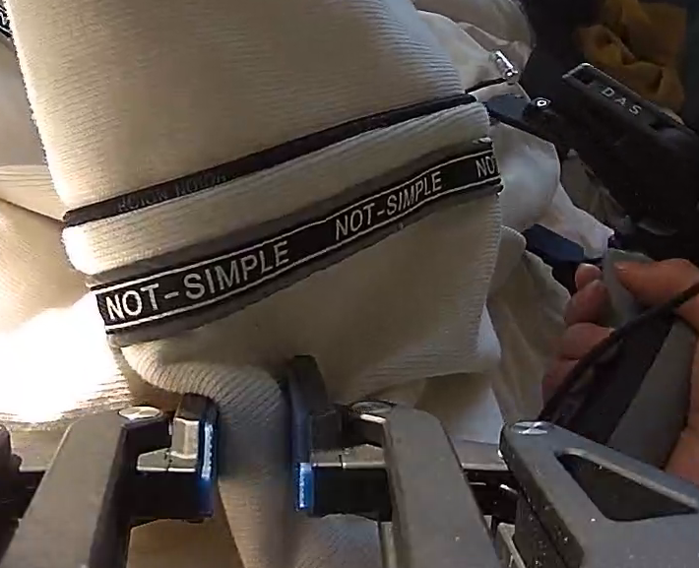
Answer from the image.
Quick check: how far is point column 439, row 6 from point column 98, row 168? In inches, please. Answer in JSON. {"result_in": 37.8}
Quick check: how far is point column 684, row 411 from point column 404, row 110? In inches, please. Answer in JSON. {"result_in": 8.4}
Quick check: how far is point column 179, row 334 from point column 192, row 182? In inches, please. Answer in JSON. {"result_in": 1.1}
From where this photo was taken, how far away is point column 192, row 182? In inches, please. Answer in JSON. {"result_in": 5.0}
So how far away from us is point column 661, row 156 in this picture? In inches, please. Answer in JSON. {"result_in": 12.0}
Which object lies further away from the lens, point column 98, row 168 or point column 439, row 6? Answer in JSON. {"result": "point column 439, row 6"}
